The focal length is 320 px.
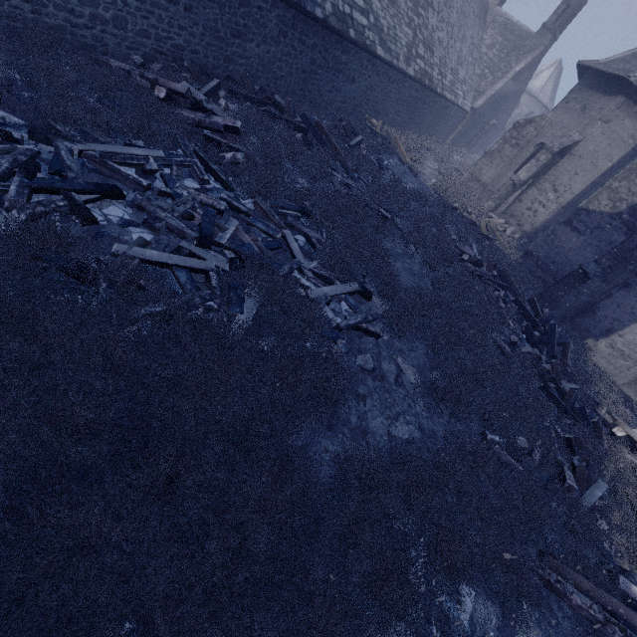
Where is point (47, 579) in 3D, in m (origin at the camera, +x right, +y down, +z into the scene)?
(-1.90, 1.83, 2.23)

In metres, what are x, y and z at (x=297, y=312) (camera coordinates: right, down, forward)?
(-0.34, -0.10, 5.09)

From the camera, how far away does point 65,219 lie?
4.05m

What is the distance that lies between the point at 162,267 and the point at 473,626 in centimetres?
608

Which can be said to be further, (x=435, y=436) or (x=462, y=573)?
(x=435, y=436)

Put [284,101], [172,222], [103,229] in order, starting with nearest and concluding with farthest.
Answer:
[103,229] < [172,222] < [284,101]

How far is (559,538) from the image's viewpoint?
4918 millimetres

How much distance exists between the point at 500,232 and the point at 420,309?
1173cm

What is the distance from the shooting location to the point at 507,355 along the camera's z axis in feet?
27.7

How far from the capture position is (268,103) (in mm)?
10031

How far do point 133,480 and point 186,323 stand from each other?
1.78 m

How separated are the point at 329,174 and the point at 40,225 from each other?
297 inches

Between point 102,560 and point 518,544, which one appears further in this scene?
point 518,544

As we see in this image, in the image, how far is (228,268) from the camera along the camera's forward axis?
16.3ft

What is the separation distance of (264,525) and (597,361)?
14047mm

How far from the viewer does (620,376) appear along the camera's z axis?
1162 cm

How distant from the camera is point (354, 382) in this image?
4.89 metres

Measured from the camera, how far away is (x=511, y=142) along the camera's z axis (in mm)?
18000

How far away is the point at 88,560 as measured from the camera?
243cm

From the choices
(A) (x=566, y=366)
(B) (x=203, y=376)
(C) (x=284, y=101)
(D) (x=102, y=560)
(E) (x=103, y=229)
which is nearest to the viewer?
(D) (x=102, y=560)

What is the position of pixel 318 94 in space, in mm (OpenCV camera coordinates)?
(20, -8968, 12727)

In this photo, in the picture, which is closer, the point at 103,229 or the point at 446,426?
the point at 103,229

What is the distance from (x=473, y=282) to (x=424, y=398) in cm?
635
